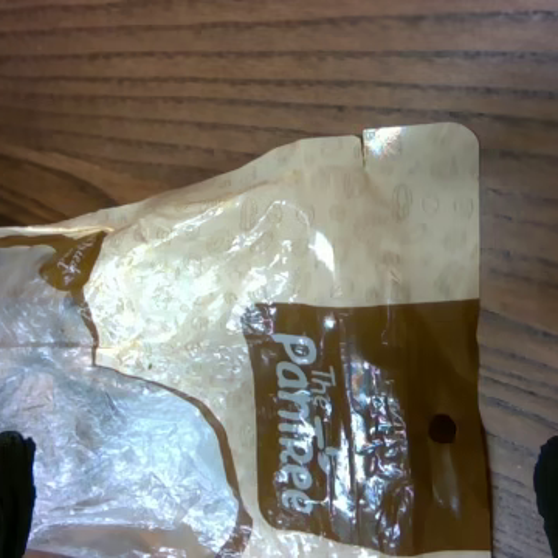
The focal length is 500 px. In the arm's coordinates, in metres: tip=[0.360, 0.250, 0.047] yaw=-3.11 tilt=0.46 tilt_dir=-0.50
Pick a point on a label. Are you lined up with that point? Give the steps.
Label: at (371, 450)
Spot straight below the gripper: (358, 381)
Gap right in the picture ≈ 0.004 m
Gap up in the picture ≈ -0.019 m
Picture right, in the arm's axes = (cos(yaw), sin(yaw)) = (cos(-3.11), sin(-3.11)) = (-1.000, -0.032)
Picture up, in the arm's axes = (-sin(yaw), cos(yaw)) = (0.032, -1.000)
Move = gap right · picture right + gap up · picture up = 0.004 · (-1.000, -0.032) + (-0.019) · (0.032, -1.000) = (-0.005, 0.019) m
Target = tip + move = (0.360, 0.250) + (-0.005, 0.019) = (0.355, 0.269) m
Distance to move = √((-0.005)² + 0.019²) = 0.01965 m
Lined up (within 0.02 m)? 0.01965 < 0.02, so yes
